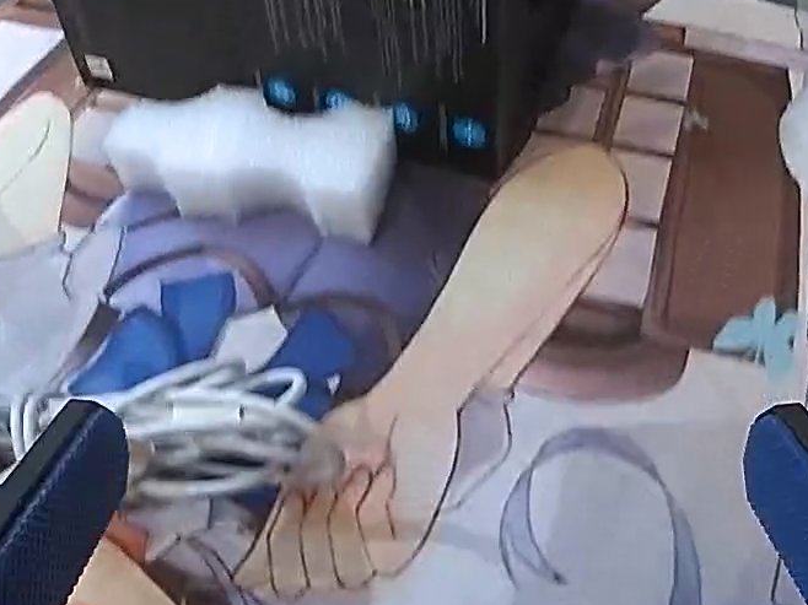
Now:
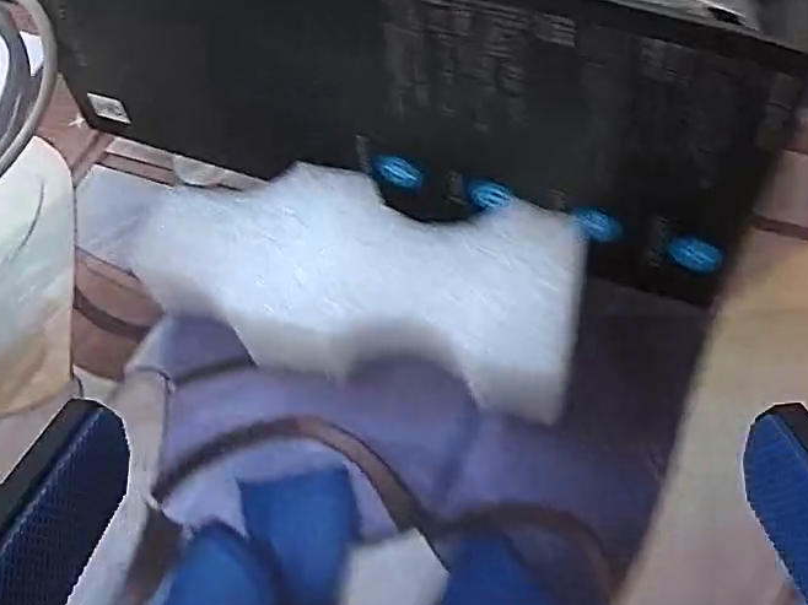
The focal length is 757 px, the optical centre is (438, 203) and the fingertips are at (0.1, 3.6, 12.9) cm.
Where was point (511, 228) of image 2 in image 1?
[345, 117]
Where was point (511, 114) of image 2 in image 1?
[339, 43]
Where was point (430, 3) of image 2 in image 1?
out of view
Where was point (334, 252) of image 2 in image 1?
[232, 133]
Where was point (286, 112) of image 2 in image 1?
[211, 56]
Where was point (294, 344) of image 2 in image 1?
[203, 191]
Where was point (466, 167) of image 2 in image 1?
[322, 83]
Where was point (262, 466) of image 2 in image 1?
[177, 273]
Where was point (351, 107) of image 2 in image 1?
[250, 49]
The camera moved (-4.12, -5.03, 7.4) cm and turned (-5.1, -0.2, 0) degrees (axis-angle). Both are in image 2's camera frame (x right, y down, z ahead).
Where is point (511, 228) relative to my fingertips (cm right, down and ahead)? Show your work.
Match in image 1: (345, 117)
Lens distortion: small
Corrected for the turn = (345, 117) rotated by (5.1, 0.2, 0) degrees = (346, 48)
Parallax in y = 48 − 228 = -180 px
Pixels from centre = 48 − 203 = -155 px
Depth = (focal length × move down − pixels from centre × move ahead) ÷ parallax = (757 × (-5.03) − (-155) × 7.4) ÷ (-180) = (-3807.71 − (-1147)) ÷ (-180) = -2660.71 ÷ (-180) = 14.8 cm
Right of the camera = (x − centre x) × depth ÷ focal length = (511 − 438) × 14.8 ÷ 757 = 1.4 cm
Down from the camera = (y − centre y) × depth ÷ focal length = (228 − 203) × 14.8 ÷ 757 = 0.5 cm
Offset = (right, down, depth) − fingertips = (1.4, 0.5, 14.8) − (0.1, 3.6, 12.9) = (1.3, -3.1, 1.9) cm
Would the fingertips close on that exact spot? no
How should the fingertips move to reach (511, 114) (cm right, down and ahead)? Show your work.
Match in image 1: (339, 43)
Lens distortion: small
Corrected for the turn = (339, 43) rotated by (5.1, 0.2, 0) degrees = (339, -29)
Parallax in x = 339 − 511 = -172 px
Pixels from centre = 339 − 438 = -99 px
Depth = (focal length × move right − pixels from centre × move ahead) ÷ parallax = (757 × (-4.12) − (-99) × 7.4) ÷ (-172) = (-3118.84 − (-732.6)) ÷ (-172) = -2386.24 ÷ (-172) = 13.9 cm
Right of the camera = (x − centre x) × depth ÷ focal length = (511 − 438) × 13.9 ÷ 757 = 1.3 cm
Down from the camera = (y − centre y) × depth ÷ focal length = (114 − 203) × 13.9 ÷ 757 = -1.6 cm
Offset = (right, down, depth) − fingertips = (1.3, -1.6, 13.9) − (0.1, 3.6, 12.9) = (1.2, -5.2, 1.0) cm
Would the fingertips close on that exact spot? no
